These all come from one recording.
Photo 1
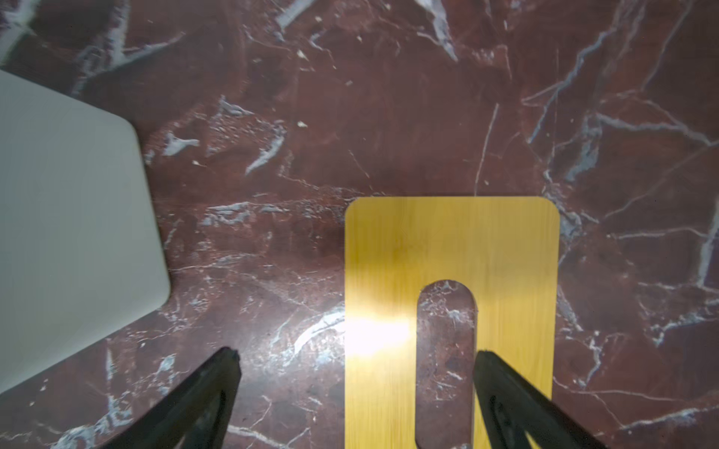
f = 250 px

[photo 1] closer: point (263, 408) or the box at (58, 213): box at (58, 213)
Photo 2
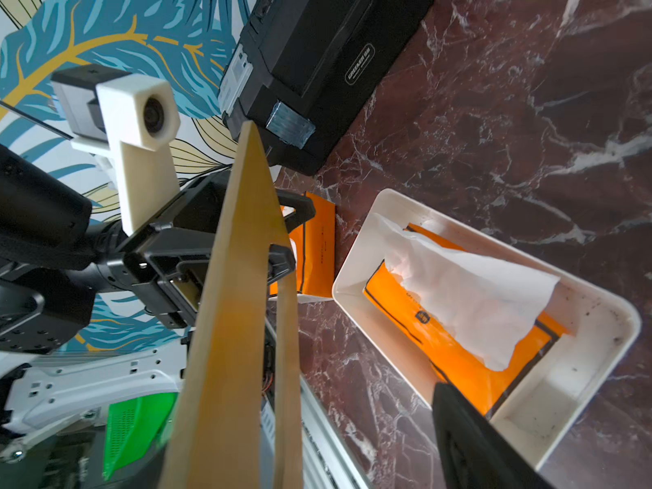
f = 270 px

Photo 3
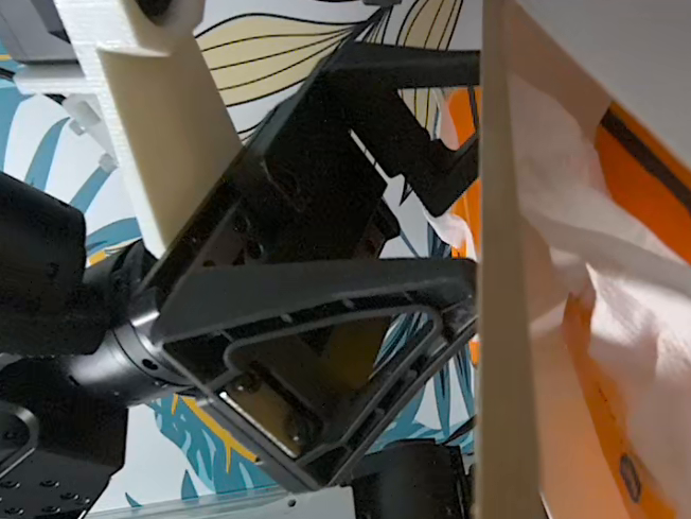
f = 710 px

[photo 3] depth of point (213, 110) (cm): 24.3
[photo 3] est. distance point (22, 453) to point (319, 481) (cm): 15.1
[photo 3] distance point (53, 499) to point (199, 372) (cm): 18.0
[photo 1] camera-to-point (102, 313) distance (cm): 13.2
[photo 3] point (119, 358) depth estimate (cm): 28.0
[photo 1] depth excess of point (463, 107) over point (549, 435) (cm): 9.1
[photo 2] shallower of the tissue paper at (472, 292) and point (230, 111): tissue paper at (472, 292)
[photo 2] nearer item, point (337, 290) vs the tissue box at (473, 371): tissue box at (473, 371)
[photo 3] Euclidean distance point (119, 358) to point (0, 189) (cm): 6.4
